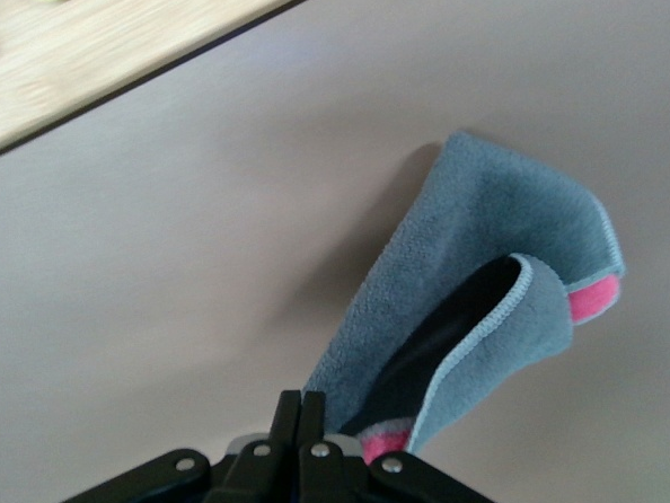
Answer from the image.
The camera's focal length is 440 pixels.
Prompt: Camera distance of the grey cloth at x=477, y=292?
Response: 20.0 cm

Prompt: Depth reading at the point at x=147, y=164?
Response: 20.5 cm

Prompt: Of the two, the point at x=563, y=273 and the point at x=354, y=340, which is closest to the camera?
Response: the point at x=354, y=340

